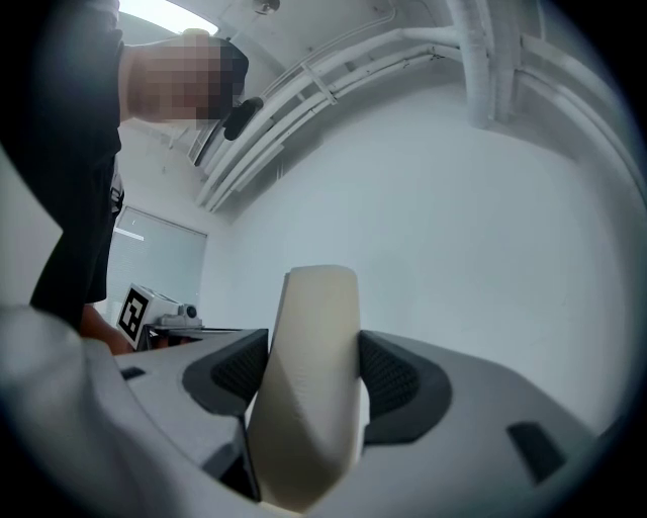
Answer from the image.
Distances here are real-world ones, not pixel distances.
Going straight from the spot at [422, 259] to the spot at [285, 224] covers 0.947 metres.
The z-distance from the camera to the spot at [302, 201] is 1.100 metres.
Comparing the spot at [285, 224] with the spot at [422, 259], the nearer to the camera is the spot at [422, 259].
The z-distance from the camera to the spot at [252, 242] is 1.385 metres.
In this image, the depth of the spot at [244, 145] is roughly 1.101 metres.
From the viewpoint of this photo, the spot at [332, 185] is 0.971 metres away.
